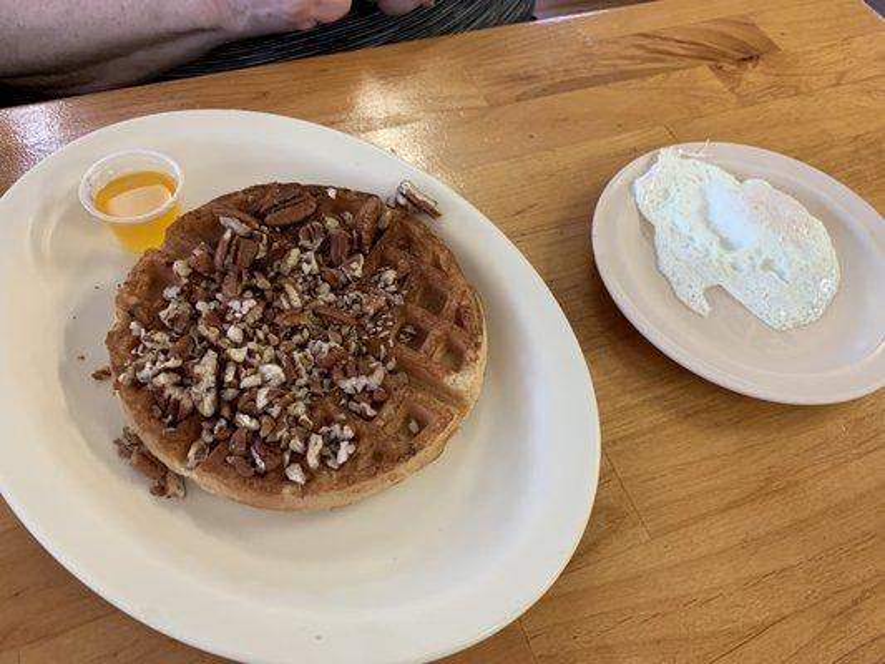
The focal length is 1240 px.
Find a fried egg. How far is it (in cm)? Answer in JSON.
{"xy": [736, 241], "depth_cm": 66.6}
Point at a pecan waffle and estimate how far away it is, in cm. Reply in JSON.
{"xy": [296, 344], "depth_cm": 58.5}
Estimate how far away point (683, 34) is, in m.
0.818
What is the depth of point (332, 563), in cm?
55.5
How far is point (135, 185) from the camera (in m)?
0.651
